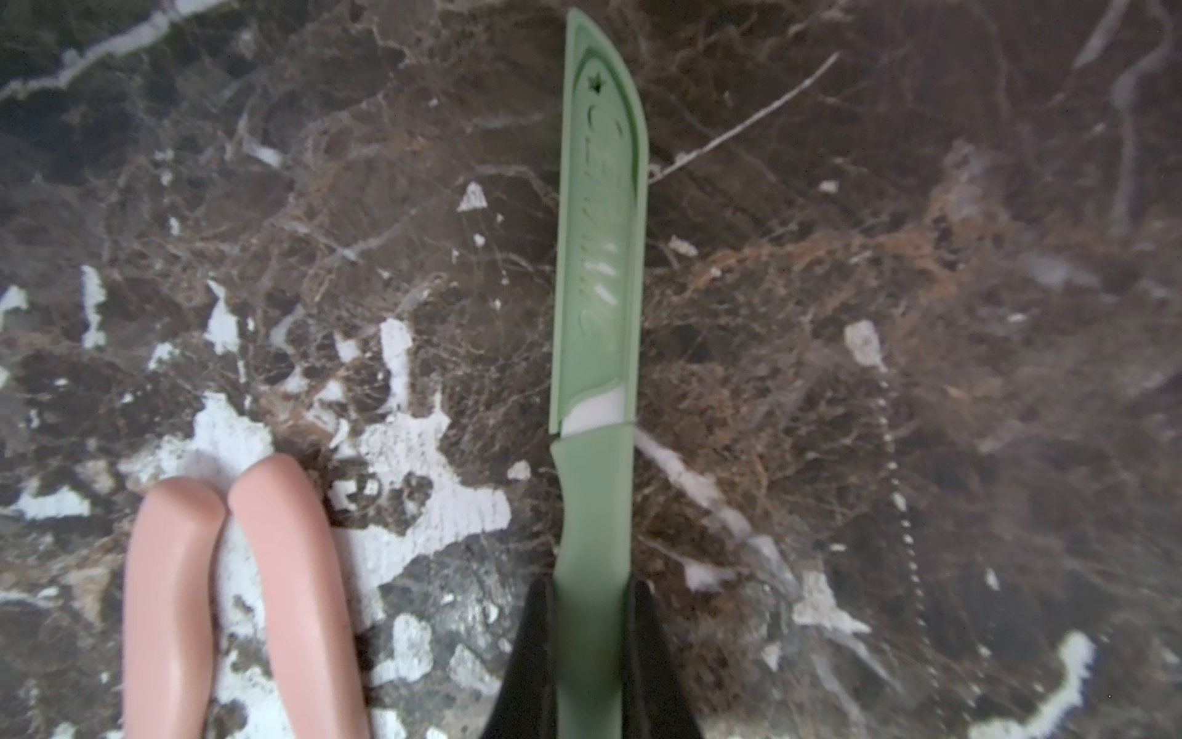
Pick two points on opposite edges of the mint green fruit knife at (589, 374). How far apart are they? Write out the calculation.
True size ≈ 1.9 cm
Edge pixels: (553, 373), (637, 377)
Size in pixels = √((637 - 553)² + (377 - 373)²) = 84 px
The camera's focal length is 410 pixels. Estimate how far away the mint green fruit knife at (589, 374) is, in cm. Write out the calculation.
Depth = focal length × true size / size in pixels = 410 × 1.9 / 84 = 9.3 cm
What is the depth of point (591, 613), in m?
0.09
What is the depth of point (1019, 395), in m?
0.09
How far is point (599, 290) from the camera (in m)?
0.09
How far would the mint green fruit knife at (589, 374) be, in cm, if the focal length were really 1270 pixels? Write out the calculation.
Depth = focal length × true size / size in pixels = 1270 × 1.9 / 84 = 28.7 cm
